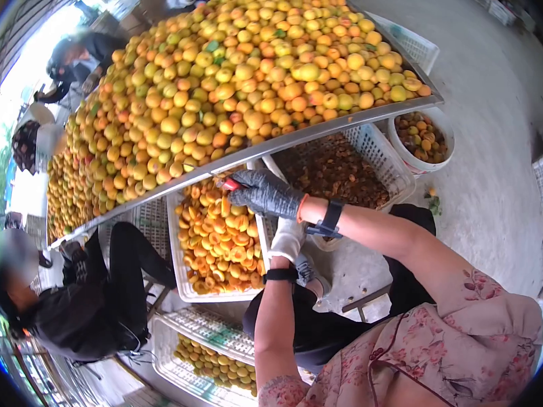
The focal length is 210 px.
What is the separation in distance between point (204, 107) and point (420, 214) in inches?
22.84

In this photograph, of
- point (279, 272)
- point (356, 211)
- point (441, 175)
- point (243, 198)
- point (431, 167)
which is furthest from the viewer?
point (441, 175)

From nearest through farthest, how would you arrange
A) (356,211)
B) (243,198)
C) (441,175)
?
(356,211), (243,198), (441,175)

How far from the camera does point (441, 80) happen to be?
0.678 m

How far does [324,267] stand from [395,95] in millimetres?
634

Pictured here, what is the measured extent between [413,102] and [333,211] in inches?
13.66

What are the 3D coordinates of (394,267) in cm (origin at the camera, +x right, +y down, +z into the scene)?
(27.4, 14.6, 39.3)

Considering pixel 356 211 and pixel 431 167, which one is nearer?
pixel 356 211

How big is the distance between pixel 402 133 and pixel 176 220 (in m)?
0.868

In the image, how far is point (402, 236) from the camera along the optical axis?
26.7 cm

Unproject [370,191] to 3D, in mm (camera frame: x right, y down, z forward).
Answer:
(372, -41, 721)

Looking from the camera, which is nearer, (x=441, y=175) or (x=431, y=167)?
(x=431, y=167)

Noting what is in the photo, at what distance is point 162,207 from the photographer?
901mm

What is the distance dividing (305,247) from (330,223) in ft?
1.754

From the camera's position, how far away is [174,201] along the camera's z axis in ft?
2.347

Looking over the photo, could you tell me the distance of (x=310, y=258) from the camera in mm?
766

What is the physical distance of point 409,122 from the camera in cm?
59.0

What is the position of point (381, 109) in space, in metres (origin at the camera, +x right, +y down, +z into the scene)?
(0.244, -0.204, 0.379)

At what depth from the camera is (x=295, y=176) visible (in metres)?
0.852

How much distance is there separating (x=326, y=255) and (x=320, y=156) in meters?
0.401

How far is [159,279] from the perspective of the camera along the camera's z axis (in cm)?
76.9

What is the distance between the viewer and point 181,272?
0.659 meters
